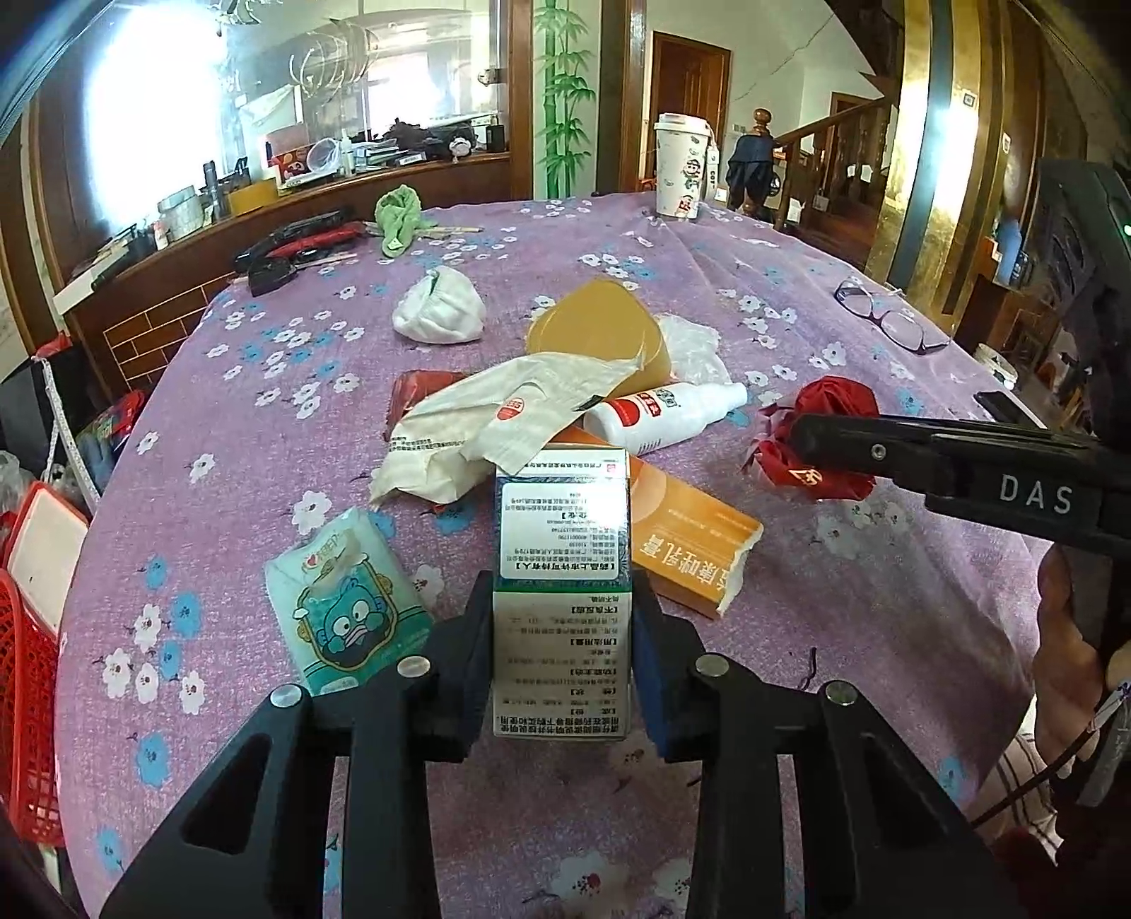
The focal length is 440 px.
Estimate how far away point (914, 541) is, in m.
0.178
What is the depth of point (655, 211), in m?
0.623
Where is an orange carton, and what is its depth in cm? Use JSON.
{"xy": [693, 538], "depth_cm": 15.6}
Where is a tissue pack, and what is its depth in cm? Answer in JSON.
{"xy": [340, 594], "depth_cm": 14.0}
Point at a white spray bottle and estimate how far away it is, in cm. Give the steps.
Position in the image: (665, 418)
Edge pixels: (660, 387), (674, 444)
Span in the image = √((674 − 660)² + (444 − 387)²) = 59 px
Actual span ≈ 3.0 cm
Distance = focal length × actual span ÷ span in the image = 440 × 3.0 ÷ 59 = 22.4 cm
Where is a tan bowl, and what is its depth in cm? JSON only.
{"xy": [594, 333], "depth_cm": 21.6}
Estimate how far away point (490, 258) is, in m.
0.438
